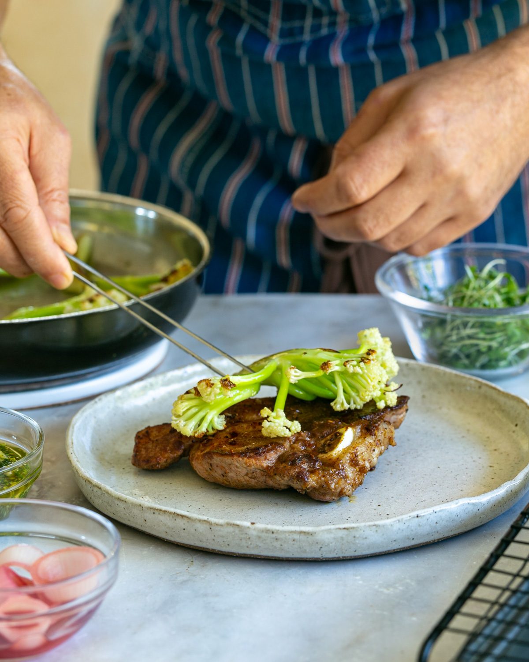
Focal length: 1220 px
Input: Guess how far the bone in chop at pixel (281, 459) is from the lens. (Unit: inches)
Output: Its depth is about 26.0 in.
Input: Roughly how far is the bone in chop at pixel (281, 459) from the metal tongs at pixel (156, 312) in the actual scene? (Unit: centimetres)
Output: ~16.3 cm
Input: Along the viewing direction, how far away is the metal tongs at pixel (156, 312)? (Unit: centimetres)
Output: It's 77.9 cm away.
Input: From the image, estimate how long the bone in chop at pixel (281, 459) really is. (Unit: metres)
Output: Roughly 0.145 m at its longest.
